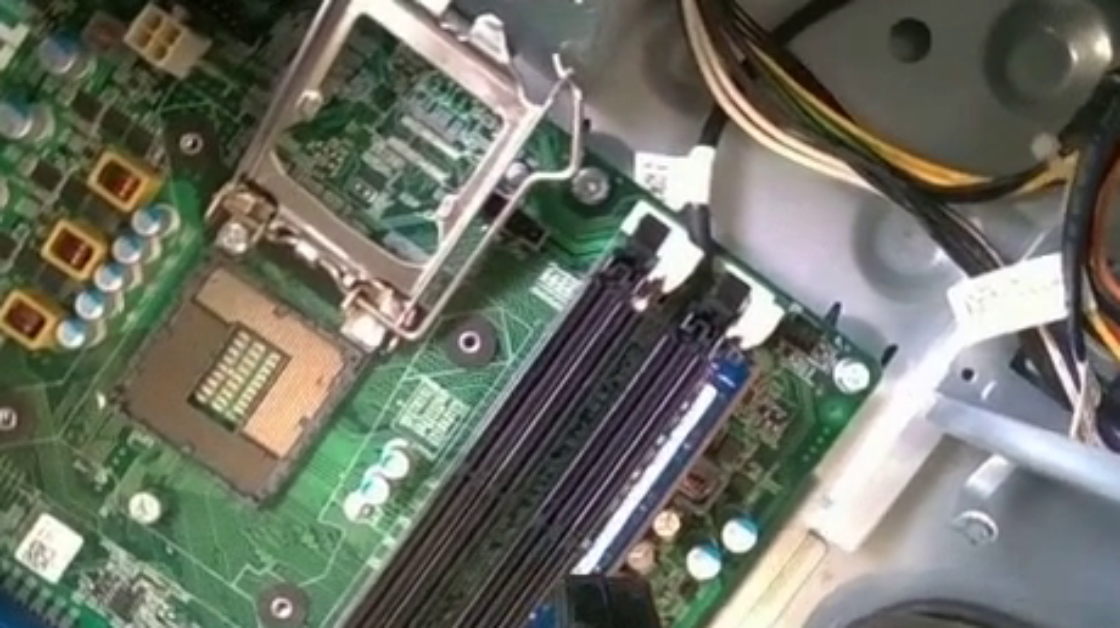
Along the camera's viewing axis, the ram at (653, 473) is 19.0 cm out.
The physical width of the open processor socket at (247, 390) comes out to 4.1 cm.
The green motherboard at (49, 483) appears at a camera distance of 21.6 cm.
